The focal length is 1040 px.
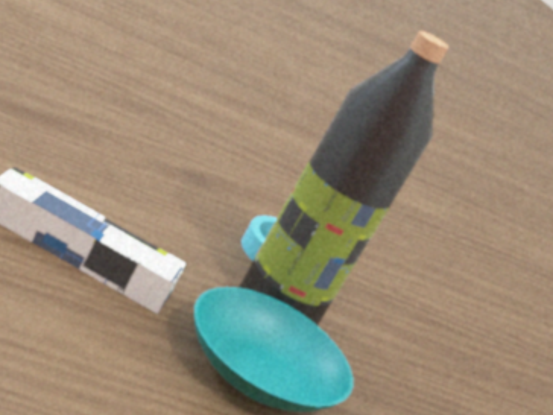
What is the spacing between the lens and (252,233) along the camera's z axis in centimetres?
111.7

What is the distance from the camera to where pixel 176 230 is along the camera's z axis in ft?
3.567

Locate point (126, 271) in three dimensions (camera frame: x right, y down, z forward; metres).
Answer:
(-0.133, 0.057, 0.919)

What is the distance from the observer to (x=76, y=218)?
0.927 meters

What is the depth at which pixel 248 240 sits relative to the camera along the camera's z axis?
112.2cm

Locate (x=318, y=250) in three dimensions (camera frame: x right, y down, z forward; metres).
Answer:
(0.039, 0.039, 0.970)

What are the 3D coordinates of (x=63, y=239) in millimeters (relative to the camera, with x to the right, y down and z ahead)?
(-190, 29, 920)

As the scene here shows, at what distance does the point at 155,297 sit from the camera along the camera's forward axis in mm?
922

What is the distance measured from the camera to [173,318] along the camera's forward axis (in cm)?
93.6

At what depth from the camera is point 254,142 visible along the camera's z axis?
4.689ft

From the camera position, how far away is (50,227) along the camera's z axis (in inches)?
36.15

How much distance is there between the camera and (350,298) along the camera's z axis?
1.149 m
